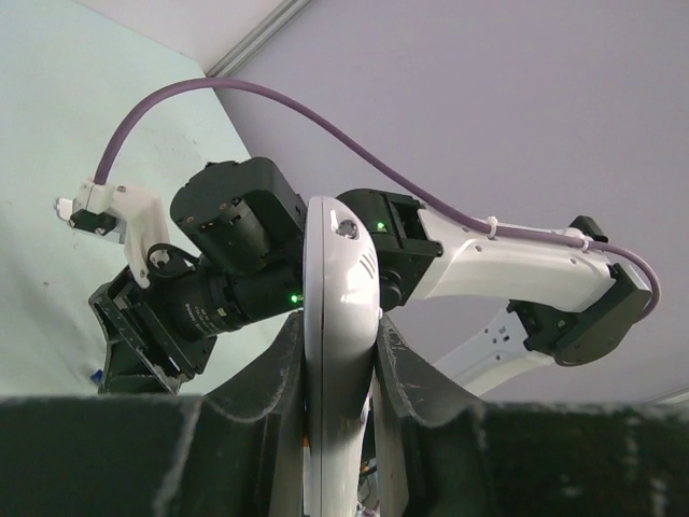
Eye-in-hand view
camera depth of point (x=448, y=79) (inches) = 31.8
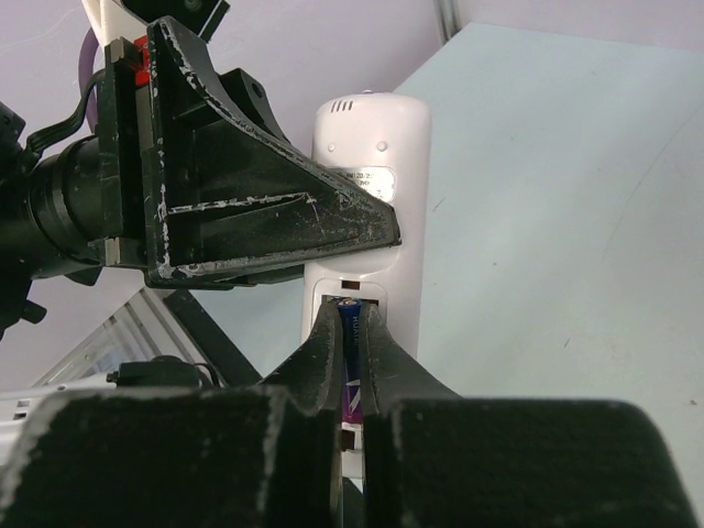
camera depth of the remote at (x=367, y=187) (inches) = 5.8
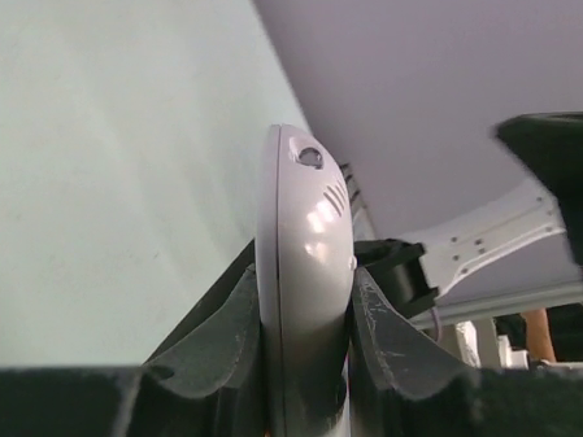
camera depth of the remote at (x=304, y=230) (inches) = 3.8
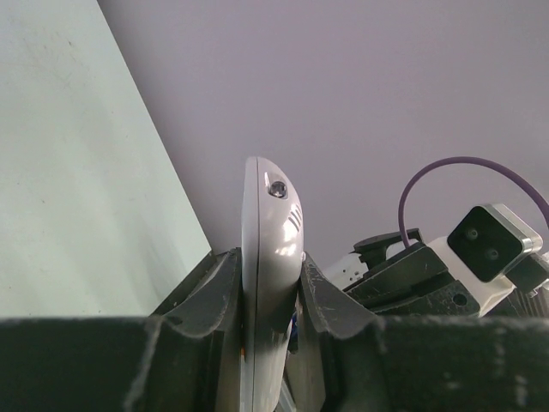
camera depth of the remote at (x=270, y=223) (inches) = 4.1
